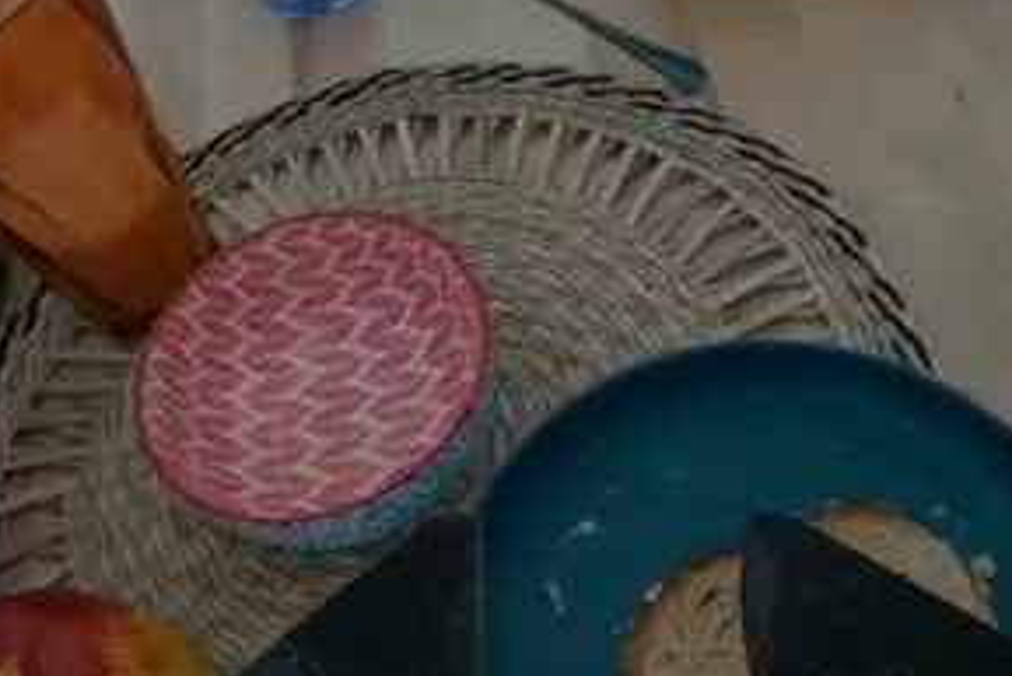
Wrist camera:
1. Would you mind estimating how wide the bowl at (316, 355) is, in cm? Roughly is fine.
My estimate is 12 cm.
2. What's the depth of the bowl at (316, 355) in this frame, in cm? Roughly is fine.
Maybe 37 cm.
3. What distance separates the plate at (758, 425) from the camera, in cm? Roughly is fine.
The camera is 38 cm from the plate at (758, 425).
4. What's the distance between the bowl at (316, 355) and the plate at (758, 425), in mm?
148 mm or so.
